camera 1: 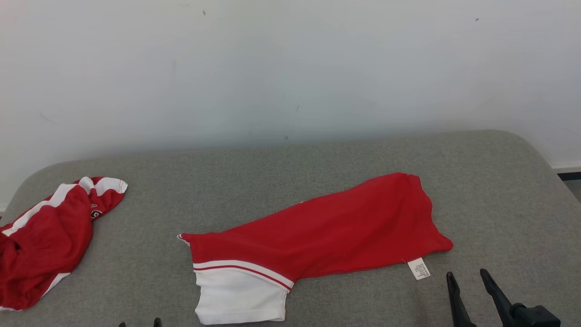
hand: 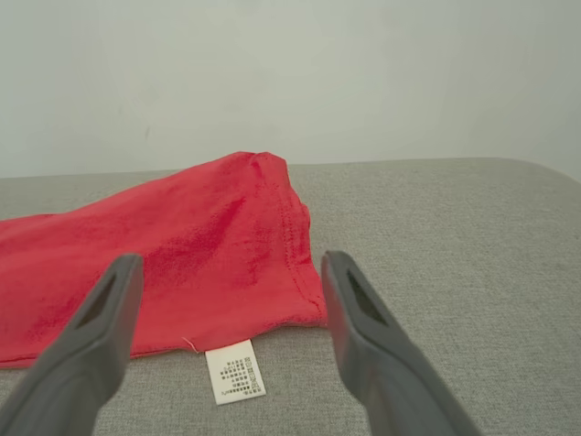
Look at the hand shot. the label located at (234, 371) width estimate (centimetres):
2.6
